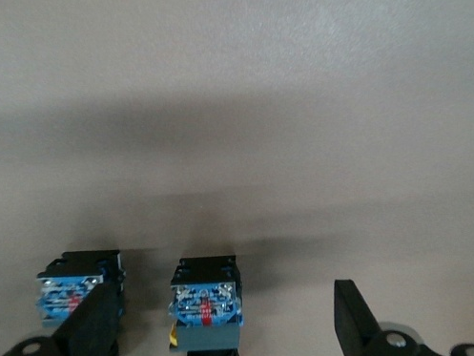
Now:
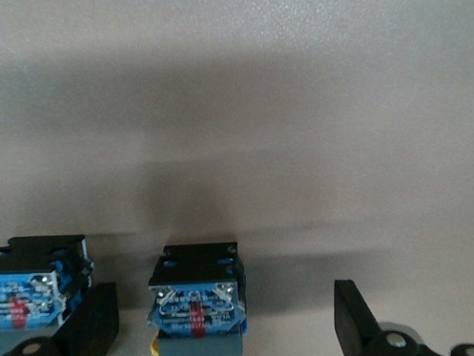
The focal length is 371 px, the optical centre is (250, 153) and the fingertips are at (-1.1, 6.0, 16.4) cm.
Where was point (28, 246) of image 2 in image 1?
[79, 258]
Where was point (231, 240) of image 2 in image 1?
[231, 254]
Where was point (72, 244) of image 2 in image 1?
[111, 257]
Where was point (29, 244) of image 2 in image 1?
[79, 256]
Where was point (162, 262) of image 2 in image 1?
[179, 270]
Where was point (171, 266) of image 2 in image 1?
[185, 272]
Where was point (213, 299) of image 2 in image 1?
[218, 295]
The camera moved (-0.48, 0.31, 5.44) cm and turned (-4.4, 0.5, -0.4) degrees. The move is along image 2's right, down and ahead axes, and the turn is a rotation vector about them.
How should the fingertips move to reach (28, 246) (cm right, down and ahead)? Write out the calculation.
Same point in image 1: (79, 258)
Lens distortion: small
Without the rotation = (79, 258) rotated by (4.4, -0.5, 0.4) degrees = (78, 227)
Disparity in x = 78 - 28 = 50 px
Pixels from centre = 78 - 250 = -172 px
Depth = (focal length * move right - pixels from centre * move ahead) / disparity = (371 * (-0.48) - (-172) * 5.44) / 50 = (-178.08 - (-935.68)) / 50 = 757.6 / 50 = 15.2 cm
Right of the camera = (x - centre x) * depth / focal length = (28 - 250) * 15.2 / 371 = -9.1 cm
Down from the camera = (y - centre y) * depth / focal length = (246 - 153) * 15.2 / 371 = 3.8 cm
From the fingertips = (right, down, depth) - fingertips = (-9.1, 3.8, 15.2) - (-1.1, 6.0, 16.4) = (-8.0, -2.2, -1.2) cm
If I closed now, would that point be between the fingertips? no
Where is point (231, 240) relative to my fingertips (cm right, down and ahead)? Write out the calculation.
Same point in image 1: (231, 254)
Lens distortion: small
Without the rotation = (231, 254) rotated by (4.4, -0.5, 0.4) degrees = (228, 224)
Disparity in y = 224 - 240 = -16 px
Pixels from centre = 224 - 153 = 71 px
Depth = (focal length * move down - pixels from centre * move ahead) / disparity = (371 * 0.31 - 71 * 5.44) / (-16) = (115.01 - 386.24) / (-16) = -271.23 / (-16) = 17.0 cm
Right of the camera = (x - centre x) * depth / focal length = (231 - 250) * 17.0 / 371 = -0.9 cm
Down from the camera = (y - centre y) * depth / focal length = (240 - 153) * 17.0 / 371 = 4.0 cm
From the fingertips = (right, down, depth) - fingertips = (-0.9, 4.0, 17.0) - (-1.1, 6.0, 16.4) = (0.2, -2.0, 0.6) cm
If I closed now, would that point be between the fingertips? no
